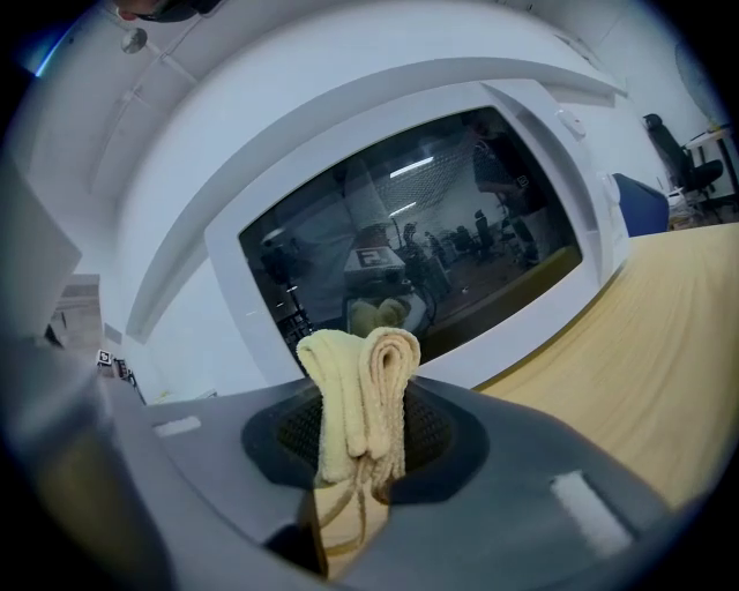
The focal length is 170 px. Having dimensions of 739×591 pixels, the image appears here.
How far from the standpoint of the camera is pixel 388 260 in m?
0.120

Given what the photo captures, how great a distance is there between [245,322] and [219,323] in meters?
0.772

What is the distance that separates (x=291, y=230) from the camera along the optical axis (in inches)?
5.05

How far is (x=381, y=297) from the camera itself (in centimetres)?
12.7

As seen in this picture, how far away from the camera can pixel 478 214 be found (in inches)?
4.27

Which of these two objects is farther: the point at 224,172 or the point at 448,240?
the point at 224,172

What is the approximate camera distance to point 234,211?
0.130 meters

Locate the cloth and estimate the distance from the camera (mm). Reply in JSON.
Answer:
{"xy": [359, 398], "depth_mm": 74}

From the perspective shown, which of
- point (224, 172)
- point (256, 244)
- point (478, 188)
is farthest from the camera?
point (224, 172)

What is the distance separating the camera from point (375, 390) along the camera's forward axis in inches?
2.99

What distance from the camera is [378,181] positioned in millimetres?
118

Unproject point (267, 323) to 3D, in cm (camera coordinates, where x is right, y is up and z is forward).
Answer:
(-8.8, -2.9, 13.5)

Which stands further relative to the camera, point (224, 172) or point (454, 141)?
point (224, 172)

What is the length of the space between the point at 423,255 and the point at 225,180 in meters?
0.808

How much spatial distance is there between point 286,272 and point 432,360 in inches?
5.32

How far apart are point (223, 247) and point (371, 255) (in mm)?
142

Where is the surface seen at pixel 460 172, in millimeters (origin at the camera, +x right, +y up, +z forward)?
(68, 88, 108)

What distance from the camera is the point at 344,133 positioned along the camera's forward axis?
113mm
